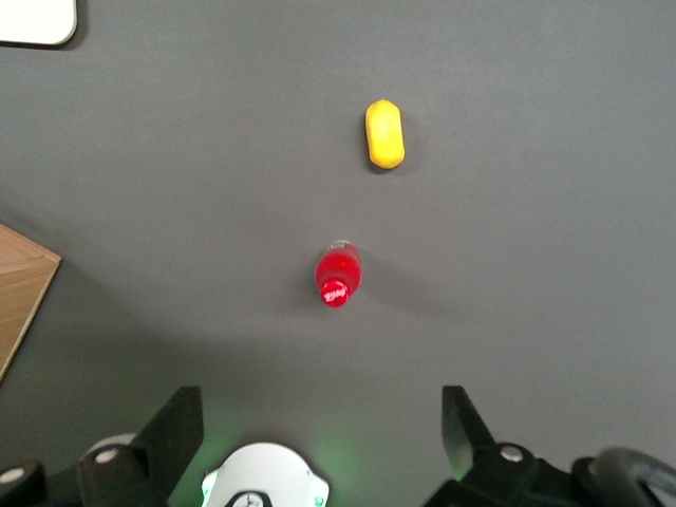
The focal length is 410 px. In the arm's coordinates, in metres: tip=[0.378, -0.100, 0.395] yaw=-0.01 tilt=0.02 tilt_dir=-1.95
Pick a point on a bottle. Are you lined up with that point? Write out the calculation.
Bottle: at (339, 275)
Going straight down, the gripper lands at: (336, 271)
Error right in the image: about 0.004 m
Error up in the image: about -0.003 m
Image right, in the arm's axes = (cos(yaw), sin(yaw)) = (cos(-0.01), sin(-0.01)) = (1.000, -0.010)
Image up, in the arm's axes = (-sin(yaw), cos(yaw)) = (0.010, 1.000)
Move = error right * image right + error up * image up = 0.004 * (1.000, -0.010) + (-0.003) * (0.010, 1.000) = (0.004, -0.003) m
Target = tip + move = (0.378, -0.100) + (0.004, -0.003) = (0.382, -0.103) m
Length of the move = sqrt(0.004^2 + (-0.003)^2) = 0.005 m
Lined up (within 0.02 m)? 0.005 < 0.02, so yes
